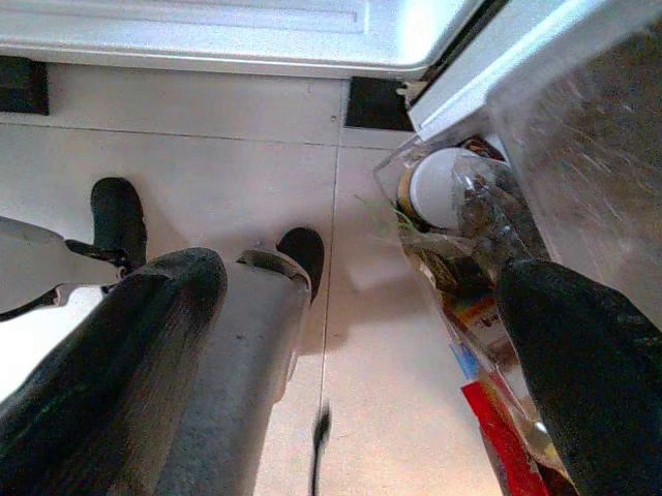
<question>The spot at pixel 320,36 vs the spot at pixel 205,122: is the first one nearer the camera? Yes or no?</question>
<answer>Yes.</answer>
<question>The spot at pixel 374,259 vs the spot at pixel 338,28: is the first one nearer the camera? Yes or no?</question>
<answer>No.</answer>
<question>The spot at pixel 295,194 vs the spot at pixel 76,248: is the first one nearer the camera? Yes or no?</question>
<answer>No.</answer>
